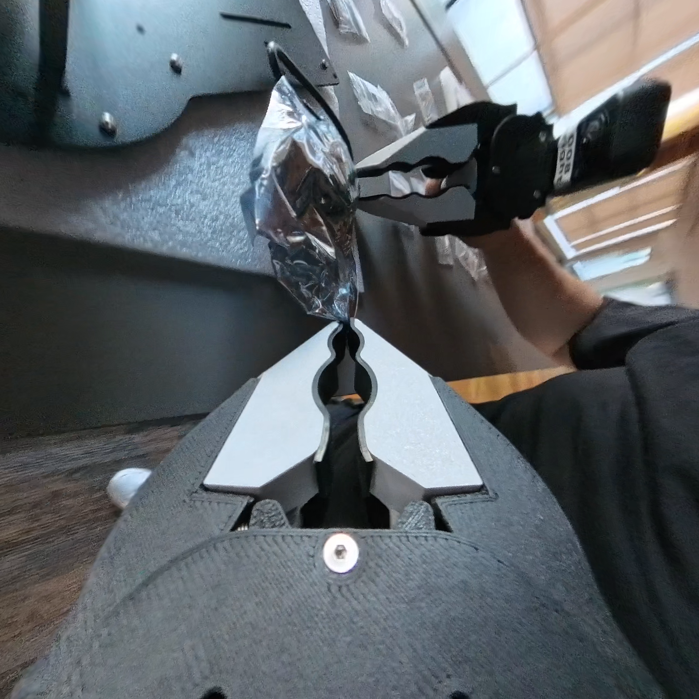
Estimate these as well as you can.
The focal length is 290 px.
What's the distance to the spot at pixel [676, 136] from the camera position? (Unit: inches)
174.4 in

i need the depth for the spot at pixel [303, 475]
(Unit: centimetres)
6.9 cm

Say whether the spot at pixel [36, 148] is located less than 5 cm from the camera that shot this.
no

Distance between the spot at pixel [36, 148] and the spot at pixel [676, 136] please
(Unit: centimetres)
735.6 cm

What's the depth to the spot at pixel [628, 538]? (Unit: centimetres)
18.6 cm

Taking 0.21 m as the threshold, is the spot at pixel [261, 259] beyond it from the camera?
no

